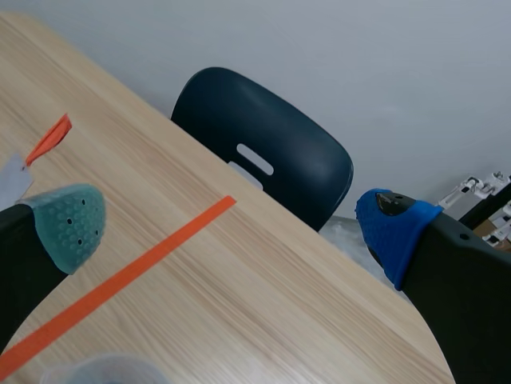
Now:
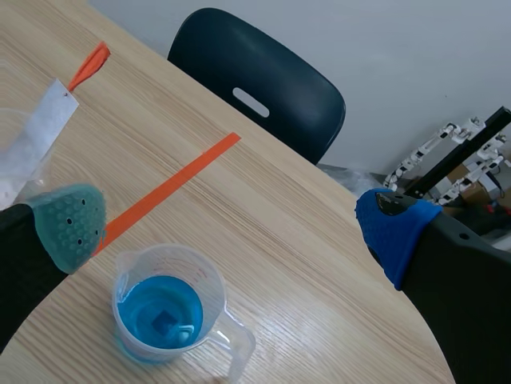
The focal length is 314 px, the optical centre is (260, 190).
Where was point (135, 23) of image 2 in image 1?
[149, 78]
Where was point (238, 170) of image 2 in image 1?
[229, 239]
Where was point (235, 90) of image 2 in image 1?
[239, 146]
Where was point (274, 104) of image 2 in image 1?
[279, 161]
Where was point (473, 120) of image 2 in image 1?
[496, 175]
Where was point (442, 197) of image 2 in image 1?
hidden
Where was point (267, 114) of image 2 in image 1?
[271, 172]
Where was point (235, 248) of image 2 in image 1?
[215, 338]
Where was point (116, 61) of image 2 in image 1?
[114, 119]
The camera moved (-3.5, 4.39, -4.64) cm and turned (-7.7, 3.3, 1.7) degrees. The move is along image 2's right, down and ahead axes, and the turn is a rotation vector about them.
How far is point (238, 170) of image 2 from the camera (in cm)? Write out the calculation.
Match in image 1: (229, 239)
Lens distortion: small
Without the rotation = (229, 239) rotated by (7.7, -3.3, -1.7) degrees = (212, 198)
Parallax in y = 198 - 170 = 28 px
Pixels from centre = 198 - 190 = 8 px
Depth = (focal length * move down - pixels from centre * move ahead) / parallax = (314 * 4.39 - 8 * (-4.64)) / 28 = (1378.46 - (-37.12)) / 28 = 1415.58 / 28 = 50.6 cm
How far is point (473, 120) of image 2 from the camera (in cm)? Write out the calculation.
Match in image 1: (496, 175)
Lens distortion: small
Without the rotation = (496, 175) rotated by (7.7, -3.3, -1.7) degrees = (471, 127)
Parallax in y = 127 - 120 = 7 px, too small to triangulate
Estimated depth ≈ 152.1 cm
